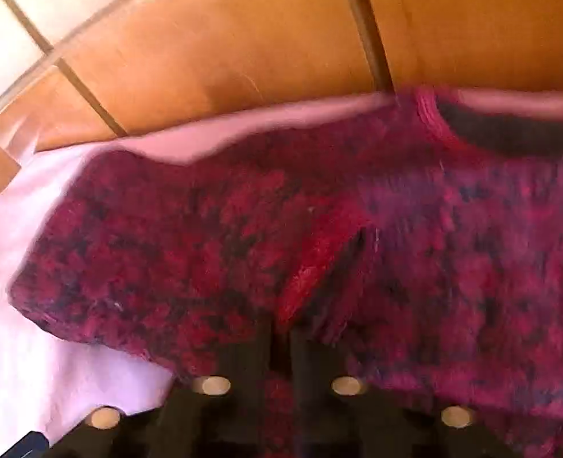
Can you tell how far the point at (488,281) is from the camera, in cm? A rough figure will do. 14 cm
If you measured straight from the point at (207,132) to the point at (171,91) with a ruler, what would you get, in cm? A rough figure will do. 11 cm
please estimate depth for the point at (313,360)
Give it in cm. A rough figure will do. 9 cm
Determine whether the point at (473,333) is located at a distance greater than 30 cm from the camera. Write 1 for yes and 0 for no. 0
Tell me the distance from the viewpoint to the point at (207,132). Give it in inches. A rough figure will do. 13 in
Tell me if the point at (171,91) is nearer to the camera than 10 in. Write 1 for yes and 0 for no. 0
